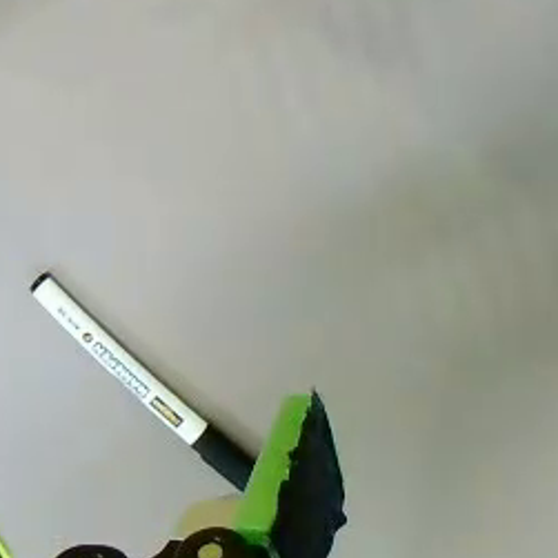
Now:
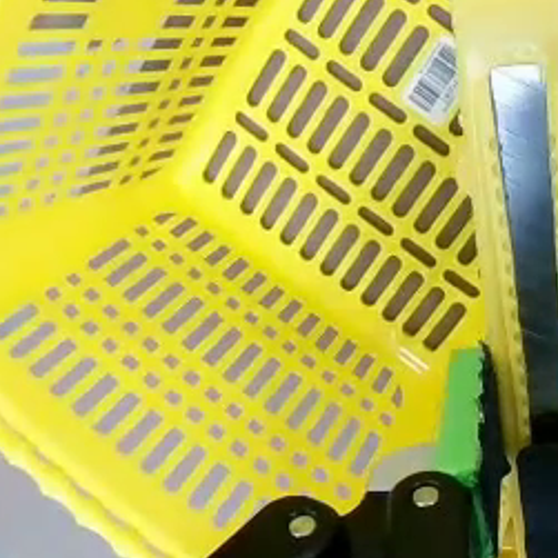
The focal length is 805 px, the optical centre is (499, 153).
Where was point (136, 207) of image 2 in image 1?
out of view
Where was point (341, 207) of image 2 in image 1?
out of view
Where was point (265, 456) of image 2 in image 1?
out of view
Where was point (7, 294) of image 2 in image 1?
out of view
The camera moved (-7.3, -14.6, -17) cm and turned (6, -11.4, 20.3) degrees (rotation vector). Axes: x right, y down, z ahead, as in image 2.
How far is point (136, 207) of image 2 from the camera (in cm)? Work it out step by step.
In image 1: out of view, so can't triangulate
Depth ≈ 39.0 cm
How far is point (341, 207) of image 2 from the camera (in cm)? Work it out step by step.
In image 1: out of view, so can't triangulate
Depth ≈ 41.5 cm
